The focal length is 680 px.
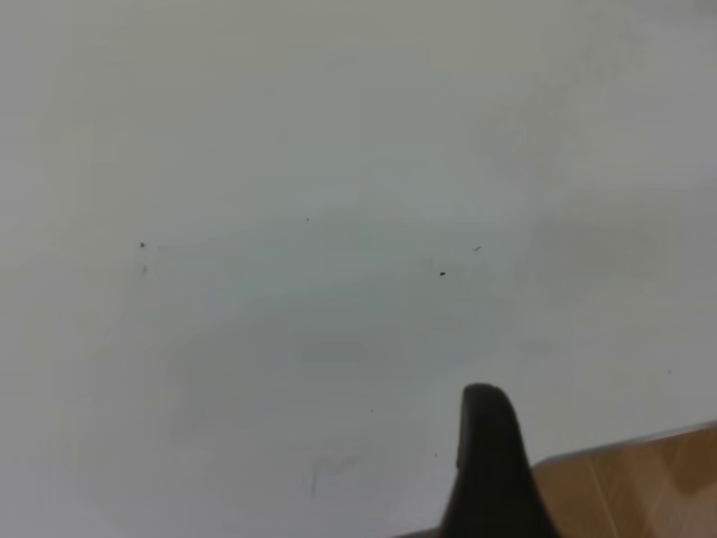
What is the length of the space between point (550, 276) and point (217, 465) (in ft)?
0.818

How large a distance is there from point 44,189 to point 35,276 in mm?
72

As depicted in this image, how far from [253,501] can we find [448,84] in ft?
1.128

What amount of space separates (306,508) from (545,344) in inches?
7.16

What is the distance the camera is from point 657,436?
420mm

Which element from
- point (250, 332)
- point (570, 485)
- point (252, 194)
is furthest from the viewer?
point (252, 194)

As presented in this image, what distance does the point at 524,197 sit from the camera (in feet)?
1.632

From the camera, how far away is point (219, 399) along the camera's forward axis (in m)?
0.436

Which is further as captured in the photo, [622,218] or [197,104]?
[197,104]

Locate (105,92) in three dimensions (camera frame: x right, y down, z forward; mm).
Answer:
(-207, -148, 552)

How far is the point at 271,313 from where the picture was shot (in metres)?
0.462

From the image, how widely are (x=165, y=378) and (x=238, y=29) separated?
0.306 metres

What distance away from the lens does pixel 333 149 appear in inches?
20.54

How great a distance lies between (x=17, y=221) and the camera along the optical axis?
19.69 inches

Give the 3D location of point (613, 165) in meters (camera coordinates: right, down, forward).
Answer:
(0.182, -0.082, 0.508)

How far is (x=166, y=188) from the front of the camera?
0.510m

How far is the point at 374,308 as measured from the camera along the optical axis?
461 millimetres

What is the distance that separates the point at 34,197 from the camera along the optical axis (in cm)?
50.9

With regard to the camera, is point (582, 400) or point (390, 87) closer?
point (582, 400)

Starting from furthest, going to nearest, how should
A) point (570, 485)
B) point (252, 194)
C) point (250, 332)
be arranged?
point (252, 194), point (250, 332), point (570, 485)

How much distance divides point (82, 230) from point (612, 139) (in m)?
0.394

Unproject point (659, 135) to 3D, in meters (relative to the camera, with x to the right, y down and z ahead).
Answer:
(0.220, -0.107, 0.519)

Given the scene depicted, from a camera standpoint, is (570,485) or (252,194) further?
(252,194)
